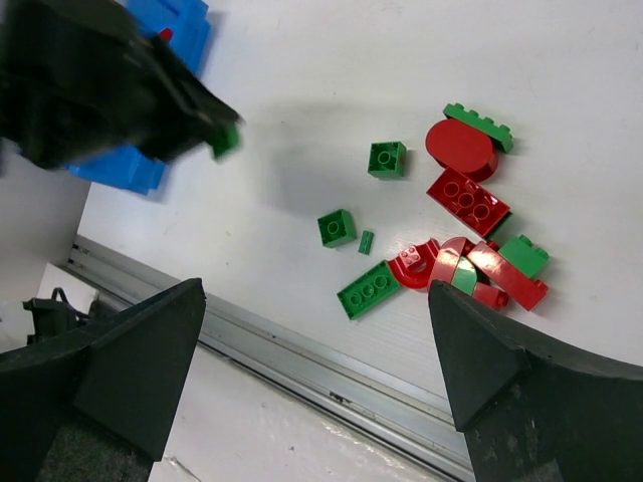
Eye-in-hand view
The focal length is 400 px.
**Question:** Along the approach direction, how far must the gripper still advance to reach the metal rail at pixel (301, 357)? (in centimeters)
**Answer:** 9.8 centimeters

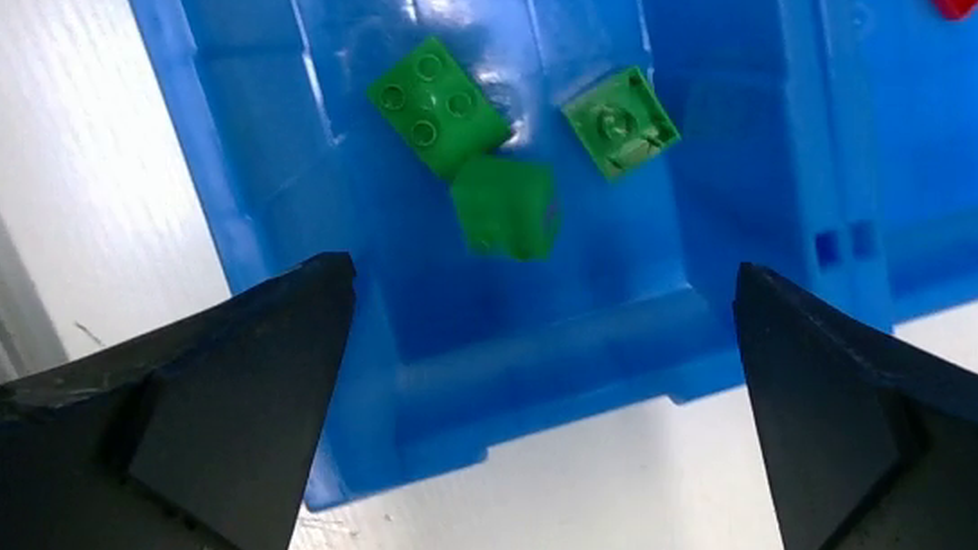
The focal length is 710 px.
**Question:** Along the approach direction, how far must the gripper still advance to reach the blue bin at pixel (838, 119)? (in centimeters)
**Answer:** 4.6 centimeters

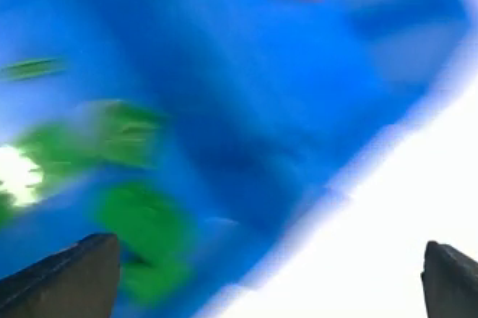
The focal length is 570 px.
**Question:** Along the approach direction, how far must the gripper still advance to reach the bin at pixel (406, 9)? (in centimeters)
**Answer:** 21.7 centimeters

